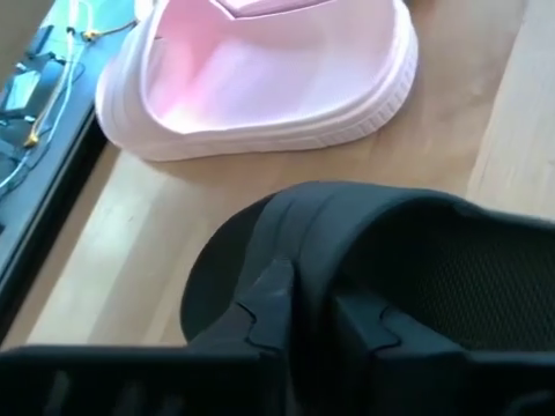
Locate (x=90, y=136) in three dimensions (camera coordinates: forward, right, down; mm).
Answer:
(345, -175, -67)

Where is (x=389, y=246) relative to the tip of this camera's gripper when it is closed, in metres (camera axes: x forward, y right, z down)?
(0.009, 0.028, -0.008)

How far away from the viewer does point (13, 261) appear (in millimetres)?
313

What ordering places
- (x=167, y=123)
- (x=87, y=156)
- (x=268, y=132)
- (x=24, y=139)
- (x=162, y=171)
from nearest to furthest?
(x=268, y=132)
(x=167, y=123)
(x=162, y=171)
(x=87, y=156)
(x=24, y=139)

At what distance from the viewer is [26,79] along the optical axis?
3.015 m

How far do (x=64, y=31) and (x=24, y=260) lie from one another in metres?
3.821

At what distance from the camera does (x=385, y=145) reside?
0.609 feet

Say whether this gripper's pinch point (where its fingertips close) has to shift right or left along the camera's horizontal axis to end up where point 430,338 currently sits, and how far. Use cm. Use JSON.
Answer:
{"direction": "right", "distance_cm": 1.9}

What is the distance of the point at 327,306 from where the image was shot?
3.39 inches

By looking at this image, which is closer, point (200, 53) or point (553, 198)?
point (553, 198)

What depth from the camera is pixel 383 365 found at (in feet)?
0.196

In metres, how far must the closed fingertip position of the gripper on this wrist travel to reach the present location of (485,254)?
0.060

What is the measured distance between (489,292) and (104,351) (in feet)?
0.388

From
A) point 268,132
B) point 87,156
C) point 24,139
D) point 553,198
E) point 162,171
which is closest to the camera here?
point 553,198

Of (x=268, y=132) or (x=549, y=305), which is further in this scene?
(x=268, y=132)

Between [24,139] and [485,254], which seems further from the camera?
[24,139]

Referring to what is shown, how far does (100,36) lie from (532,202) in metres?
3.549

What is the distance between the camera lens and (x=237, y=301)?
0.251ft

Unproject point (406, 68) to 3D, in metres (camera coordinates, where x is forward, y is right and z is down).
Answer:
(0.180, 0.061, -0.066)

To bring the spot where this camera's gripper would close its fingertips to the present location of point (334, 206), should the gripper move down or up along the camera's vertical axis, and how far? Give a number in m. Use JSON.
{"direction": "up", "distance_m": 0.021}

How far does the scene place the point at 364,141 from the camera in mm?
193

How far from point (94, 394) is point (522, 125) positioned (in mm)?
177

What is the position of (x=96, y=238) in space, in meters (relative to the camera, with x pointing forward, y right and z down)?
(0.288, -0.142, 0.024)

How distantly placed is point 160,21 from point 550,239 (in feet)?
0.775

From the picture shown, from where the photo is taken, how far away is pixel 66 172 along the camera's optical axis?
0.333 meters

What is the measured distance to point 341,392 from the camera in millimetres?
79
